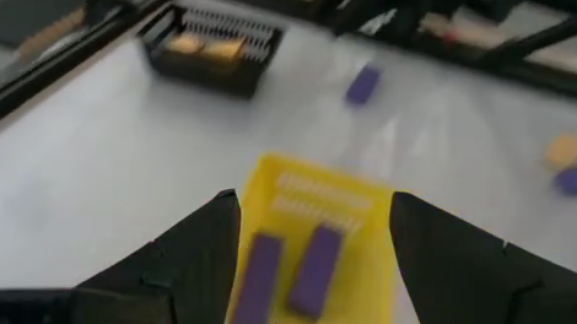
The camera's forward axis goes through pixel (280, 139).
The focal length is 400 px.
Vector, fingertips to the purple bar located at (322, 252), camera axes x right, y down, z forward, cm.
=> (2.3, 7.1, 20.8)
